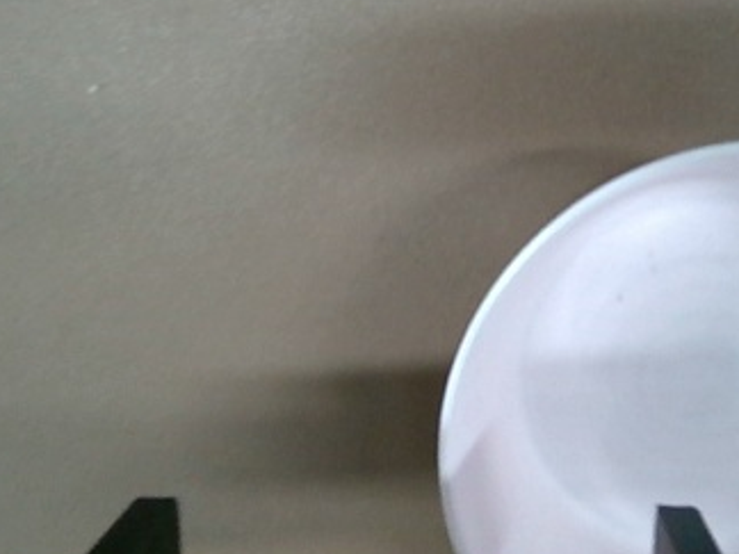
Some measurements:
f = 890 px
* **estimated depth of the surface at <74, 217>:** 8 in.
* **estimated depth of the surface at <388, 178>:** 8 in.
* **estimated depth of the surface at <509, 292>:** 7 in.
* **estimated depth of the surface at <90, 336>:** 8 in.
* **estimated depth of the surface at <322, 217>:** 8 in.
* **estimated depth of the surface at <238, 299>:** 8 in.
